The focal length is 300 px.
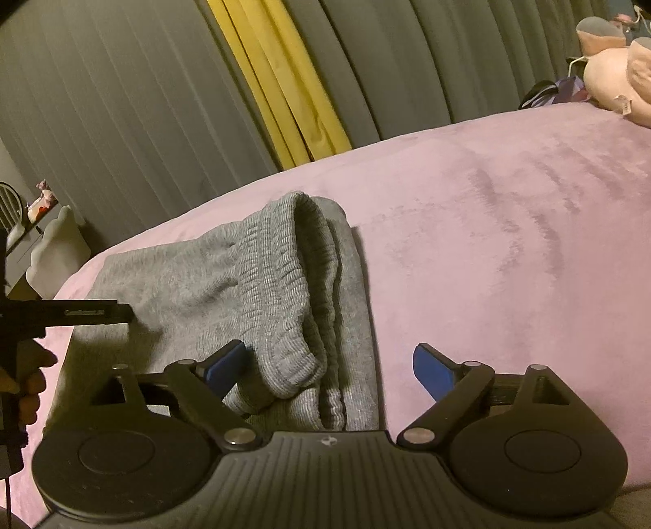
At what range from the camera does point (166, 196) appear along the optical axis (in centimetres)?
113.7

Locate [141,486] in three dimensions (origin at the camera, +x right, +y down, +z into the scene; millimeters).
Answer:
(-35, 38, 37)

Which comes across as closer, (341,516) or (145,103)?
(341,516)

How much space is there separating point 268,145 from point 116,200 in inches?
32.33

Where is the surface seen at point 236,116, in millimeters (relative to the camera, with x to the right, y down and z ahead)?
(-336, -572, 919)

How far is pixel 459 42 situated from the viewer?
77.1 cm

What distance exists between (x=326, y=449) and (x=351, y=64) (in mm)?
1142

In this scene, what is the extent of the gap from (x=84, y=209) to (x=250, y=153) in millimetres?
1030

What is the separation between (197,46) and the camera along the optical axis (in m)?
0.733

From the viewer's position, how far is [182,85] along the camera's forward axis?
826 millimetres

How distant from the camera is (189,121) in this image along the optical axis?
921 mm

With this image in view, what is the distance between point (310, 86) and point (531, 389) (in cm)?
105.2

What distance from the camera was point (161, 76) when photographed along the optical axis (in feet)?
2.604

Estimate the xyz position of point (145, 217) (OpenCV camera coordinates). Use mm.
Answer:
(-872, -293, 1208)

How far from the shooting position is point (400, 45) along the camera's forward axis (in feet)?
2.607

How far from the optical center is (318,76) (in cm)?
88.6

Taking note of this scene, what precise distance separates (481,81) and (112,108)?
1.478 meters

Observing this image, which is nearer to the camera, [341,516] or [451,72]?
[341,516]

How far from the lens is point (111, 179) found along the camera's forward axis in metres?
1.072

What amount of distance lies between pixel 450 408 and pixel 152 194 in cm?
140.3

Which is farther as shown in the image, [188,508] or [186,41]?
[186,41]
